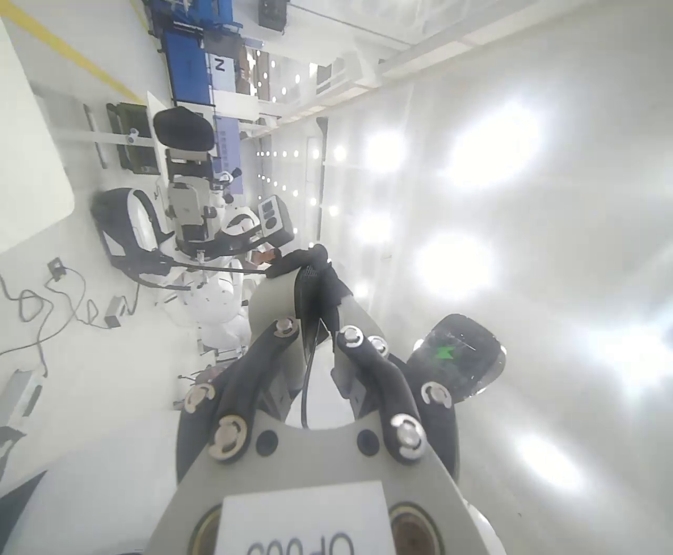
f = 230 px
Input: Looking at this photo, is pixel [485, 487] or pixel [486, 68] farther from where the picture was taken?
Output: Pixel [485, 487]
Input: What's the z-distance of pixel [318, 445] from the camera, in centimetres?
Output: 6 cm
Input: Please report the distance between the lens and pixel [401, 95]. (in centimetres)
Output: 413 cm
